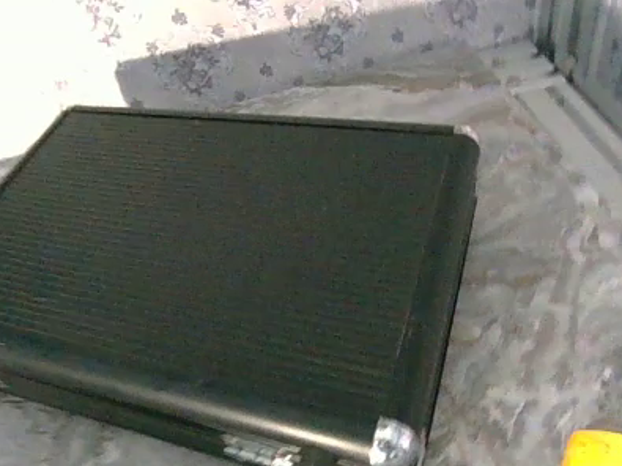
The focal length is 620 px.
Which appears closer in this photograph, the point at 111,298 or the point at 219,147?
the point at 111,298

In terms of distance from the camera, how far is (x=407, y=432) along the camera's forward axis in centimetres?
24.0

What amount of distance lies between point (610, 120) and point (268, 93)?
0.282 meters

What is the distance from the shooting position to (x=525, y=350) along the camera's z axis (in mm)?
329

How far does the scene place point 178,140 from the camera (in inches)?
15.38

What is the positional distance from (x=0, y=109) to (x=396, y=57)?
1.126ft

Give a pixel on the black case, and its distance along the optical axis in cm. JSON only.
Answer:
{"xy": [205, 273], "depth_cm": 30.9}

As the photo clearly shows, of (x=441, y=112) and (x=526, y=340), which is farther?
(x=441, y=112)

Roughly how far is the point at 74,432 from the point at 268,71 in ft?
1.098

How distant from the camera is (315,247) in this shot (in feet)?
1.022

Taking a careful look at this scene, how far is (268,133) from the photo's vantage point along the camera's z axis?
1.257 feet

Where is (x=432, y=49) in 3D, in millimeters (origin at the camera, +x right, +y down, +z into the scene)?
(104, -160, 545)

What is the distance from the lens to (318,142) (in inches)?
14.50

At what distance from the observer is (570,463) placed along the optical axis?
0.315ft

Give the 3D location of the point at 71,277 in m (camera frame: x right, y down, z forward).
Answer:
(-0.129, 0.024, 0.320)

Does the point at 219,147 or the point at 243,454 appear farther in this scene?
the point at 219,147

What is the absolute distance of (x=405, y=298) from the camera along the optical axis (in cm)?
28.3

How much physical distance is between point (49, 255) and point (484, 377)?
24.3 centimetres
